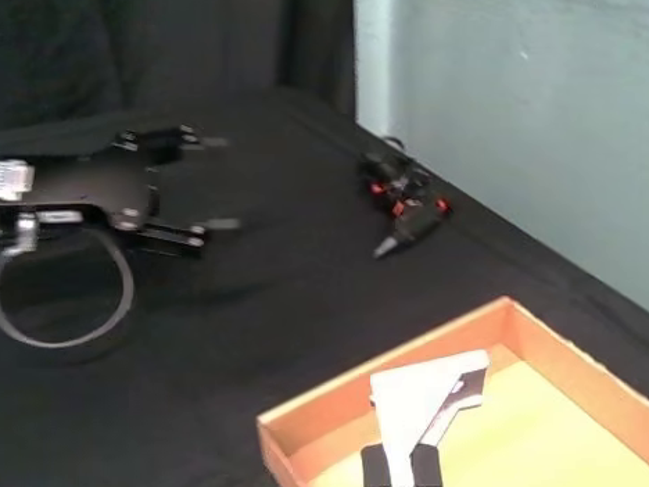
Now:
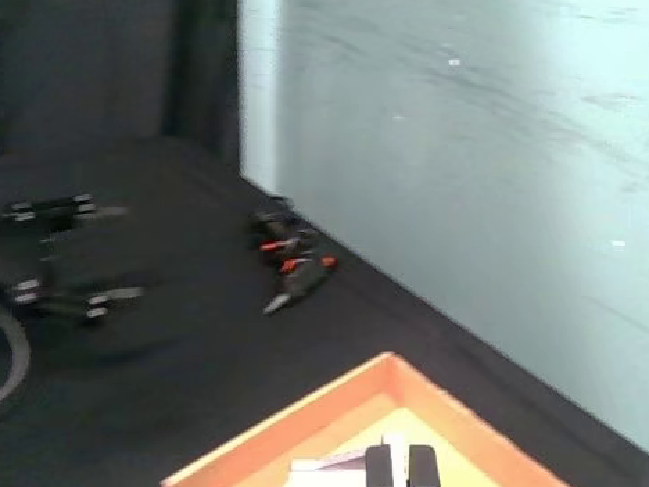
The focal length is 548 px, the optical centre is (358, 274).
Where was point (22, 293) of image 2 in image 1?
[126, 220]
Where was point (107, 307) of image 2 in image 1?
[204, 238]
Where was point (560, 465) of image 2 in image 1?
out of view
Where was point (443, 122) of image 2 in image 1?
[575, 55]
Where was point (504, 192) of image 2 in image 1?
[648, 131]
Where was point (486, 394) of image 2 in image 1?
[622, 352]
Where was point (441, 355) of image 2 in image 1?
[569, 307]
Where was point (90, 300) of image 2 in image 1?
[189, 229]
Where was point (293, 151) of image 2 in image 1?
[408, 103]
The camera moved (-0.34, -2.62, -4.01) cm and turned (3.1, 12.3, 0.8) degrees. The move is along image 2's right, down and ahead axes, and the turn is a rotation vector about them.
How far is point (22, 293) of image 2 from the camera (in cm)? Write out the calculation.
Match in image 1: (126, 220)
Lens distortion: small
With the camera's turn undone = (126, 220) rotated by (-3.1, -12.3, -0.8) degrees = (-29, 249)
Parallax in x = -29 − 22 = -51 px
Pixels from centre = -29 − 358 = -387 px
Depth = (focal length × move right − pixels from centre × move ahead) / parallax = (548 × (-0.34) − (-387) × (-4.01)) / (-51) = (-186.32 − 1551.87) / (-51) = -1738.19 / (-51) = 34.1 cm
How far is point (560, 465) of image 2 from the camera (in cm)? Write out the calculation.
Match in image 1: out of view, so can't triangulate
Estimated depth ≈ 43.3 cm
